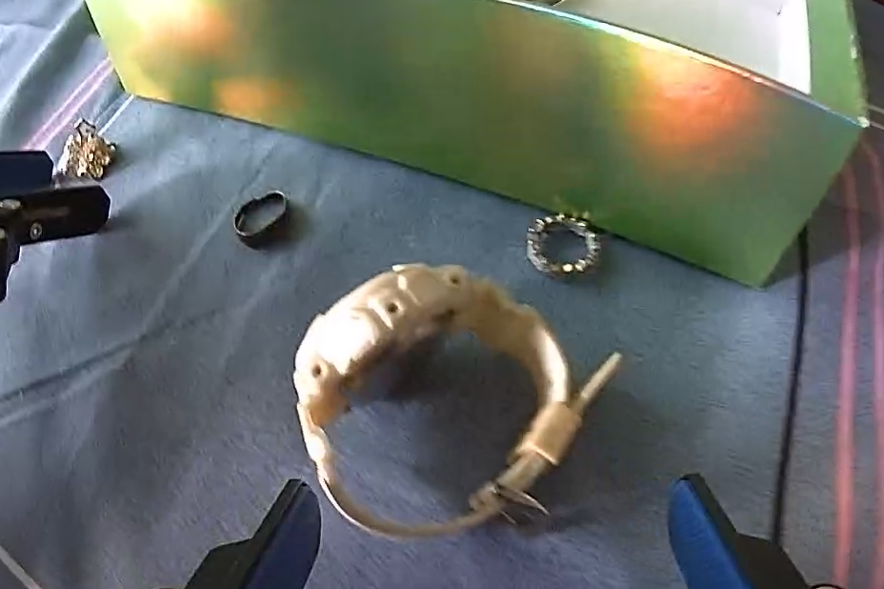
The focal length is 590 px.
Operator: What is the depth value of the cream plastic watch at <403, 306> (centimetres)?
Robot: Maybe 12.3 cm.
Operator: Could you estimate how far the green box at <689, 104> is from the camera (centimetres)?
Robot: 12.9 cm from the camera.
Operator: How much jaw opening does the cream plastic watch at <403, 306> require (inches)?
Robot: Around 2.4 in across.
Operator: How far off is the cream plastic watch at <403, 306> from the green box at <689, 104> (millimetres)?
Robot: Close to 83 mm.
